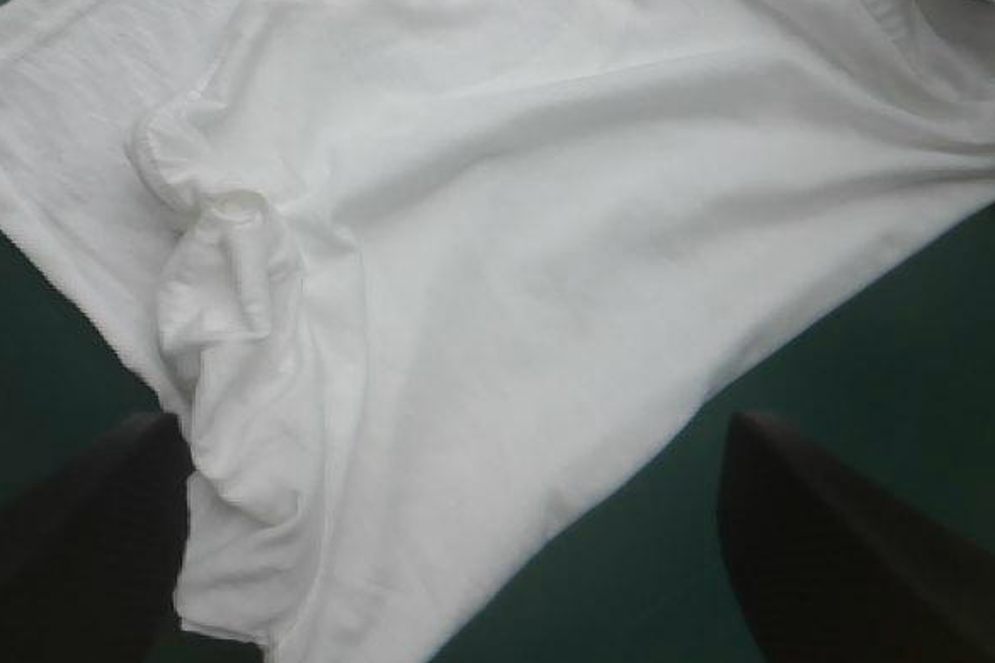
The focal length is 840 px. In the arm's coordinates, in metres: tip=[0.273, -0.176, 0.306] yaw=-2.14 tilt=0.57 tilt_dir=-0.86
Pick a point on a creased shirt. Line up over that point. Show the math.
Creased shirt: at (562, 174)
Where the gripper would land: (360, 434)
Error right in the image ≈ 0.091 m
Error up in the image ≈ 0.110 m
Image right, in the arm's axes = (cos(yaw), sin(yaw)) = (cos(-2.14), sin(-2.14)) = (-0.539, -0.842)
Image up, in the arm's axes = (-sin(yaw), cos(yaw)) = (0.842, -0.539)
Move = error right * image right + error up * image up = 0.091 * (-0.539, -0.842) + 0.110 * (0.842, -0.539) = (0.044, -0.136) m
Target = tip + move = (0.273, -0.176) + (0.044, -0.136) = (0.317, -0.312) m
Distance to move = sqrt(0.044^2 + (-0.136)^2) = 0.143 m
Lined up already (within 0.02 m)? 0.143 >= 0.02, so no
